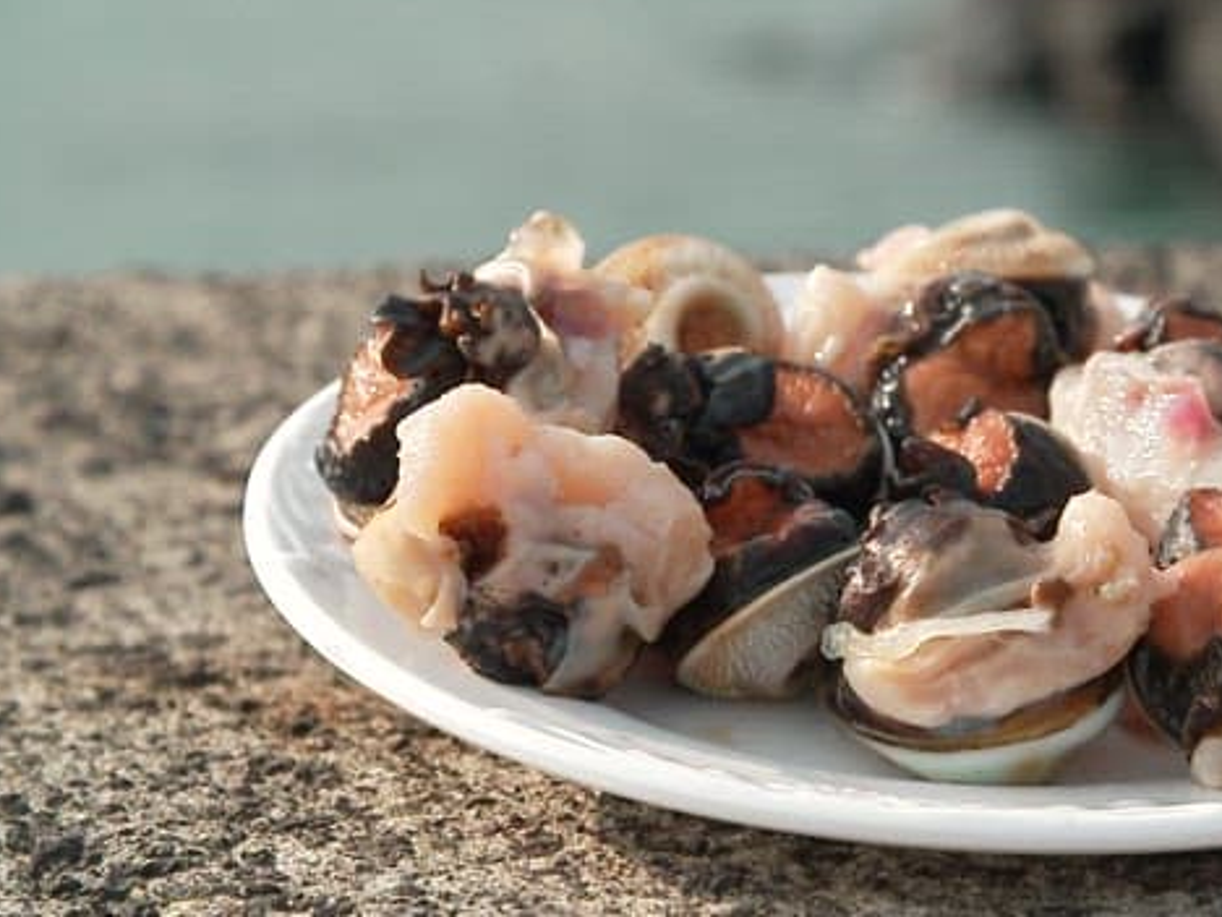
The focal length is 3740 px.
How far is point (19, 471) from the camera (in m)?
0.733
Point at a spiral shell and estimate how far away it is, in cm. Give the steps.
Location: (698, 293)
Edge pixels: (612, 252), (782, 335)
Apparent span = √((782 - 612)² + (335 - 252)²) = 189 px
Actual span ≈ 3.1 cm
Distance from the camera = focal length × actual span / apparent span = 3740 × 3.1 / 189 = 61.3 cm
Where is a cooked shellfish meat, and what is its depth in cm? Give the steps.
Location: (533, 542)
Edge pixels: (395, 489), (685, 602)
Apparent span = √((685 - 395)² + (602 - 489)²) = 311 px
Actual span ≈ 4.5 cm
Distance from the camera = focal length × actual span / apparent span = 3740 × 4.5 / 311 = 54.1 cm
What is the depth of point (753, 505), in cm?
55.9
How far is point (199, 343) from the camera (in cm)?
81.8
